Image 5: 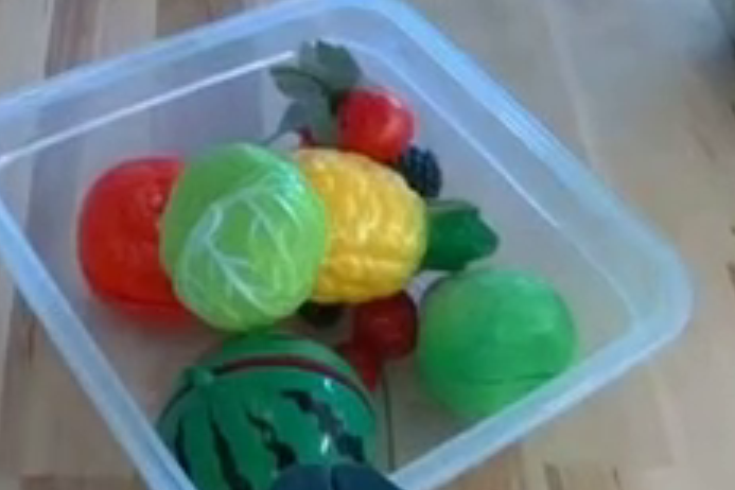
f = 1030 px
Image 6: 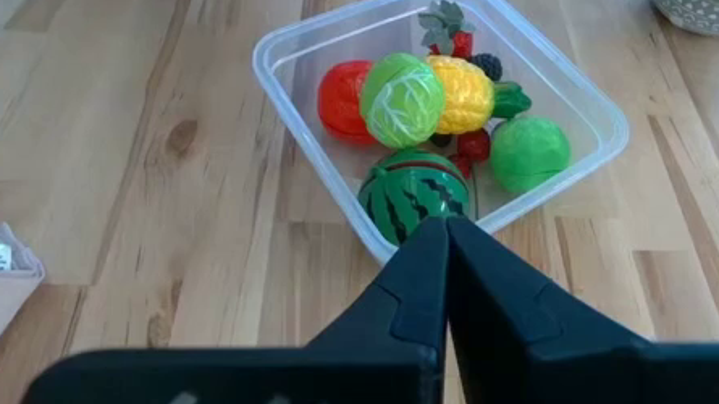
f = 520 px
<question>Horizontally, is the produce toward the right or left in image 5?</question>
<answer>Left</answer>
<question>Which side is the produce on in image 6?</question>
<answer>Right</answer>
